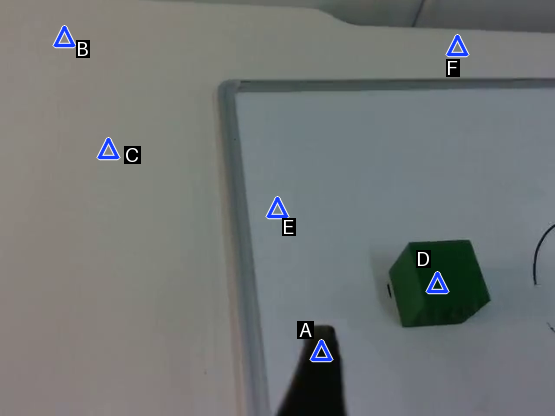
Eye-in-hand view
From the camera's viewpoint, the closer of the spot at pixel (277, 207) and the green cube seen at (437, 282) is the green cube seen at (437, 282).
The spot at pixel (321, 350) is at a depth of 10 cm.
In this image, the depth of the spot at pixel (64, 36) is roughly 54 cm.
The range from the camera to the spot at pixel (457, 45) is 62 cm.
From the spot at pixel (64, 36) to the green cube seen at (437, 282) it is 43 cm.
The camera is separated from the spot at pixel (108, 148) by 47 cm.
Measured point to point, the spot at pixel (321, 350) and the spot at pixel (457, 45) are 60 cm apart.
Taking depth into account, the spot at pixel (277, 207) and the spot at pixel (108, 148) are 16 cm apart.
